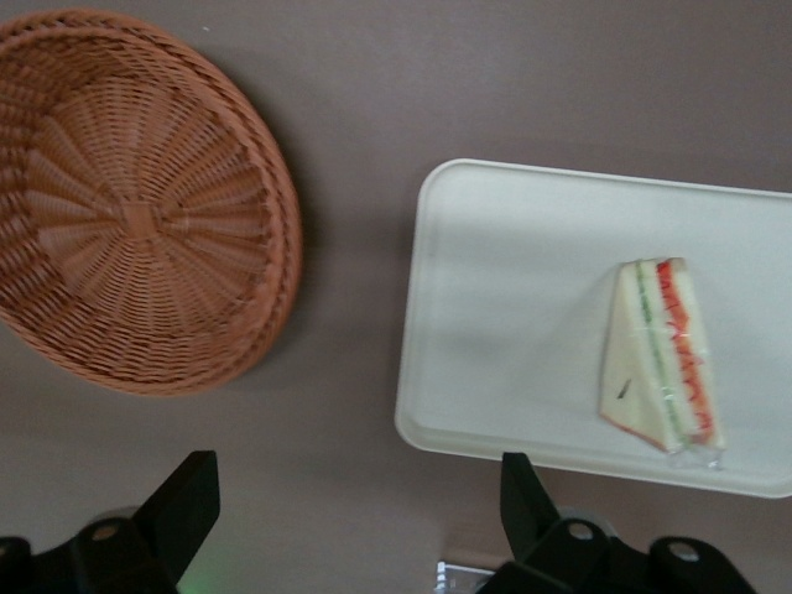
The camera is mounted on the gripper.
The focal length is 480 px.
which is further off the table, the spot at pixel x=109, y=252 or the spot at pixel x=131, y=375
The spot at pixel x=131, y=375
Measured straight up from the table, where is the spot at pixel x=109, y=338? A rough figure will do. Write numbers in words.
Two centimetres
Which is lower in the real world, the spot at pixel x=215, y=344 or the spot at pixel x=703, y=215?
The spot at pixel x=703, y=215
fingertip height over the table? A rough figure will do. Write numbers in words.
Twenty-six centimetres
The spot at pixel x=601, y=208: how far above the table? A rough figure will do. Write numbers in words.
Zero centimetres
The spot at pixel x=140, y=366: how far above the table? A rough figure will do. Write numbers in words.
Four centimetres
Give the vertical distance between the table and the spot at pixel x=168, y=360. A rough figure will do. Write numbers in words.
Three centimetres
